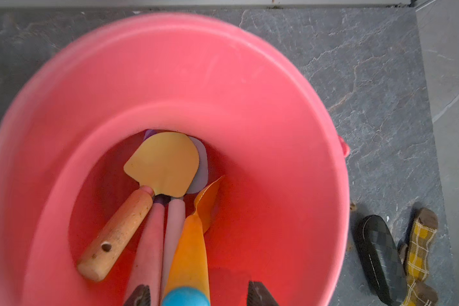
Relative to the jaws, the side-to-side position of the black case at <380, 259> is 30.4 centimetres right.
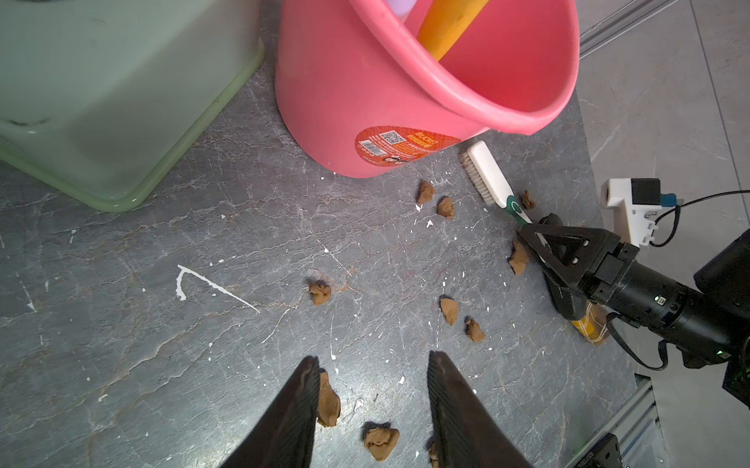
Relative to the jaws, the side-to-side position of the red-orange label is 2.2 centimetres right.
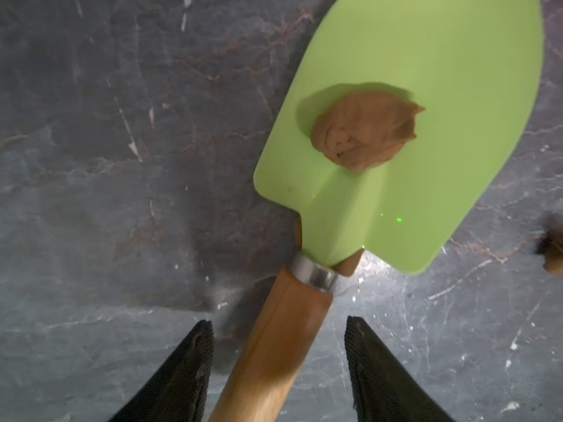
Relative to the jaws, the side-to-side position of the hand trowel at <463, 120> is 6.4 centimetres right.
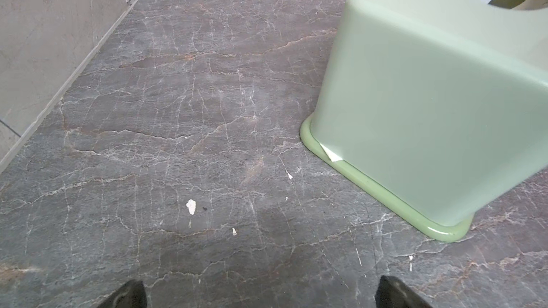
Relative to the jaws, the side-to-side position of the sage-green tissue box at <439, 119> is 8.1 centimetres right.
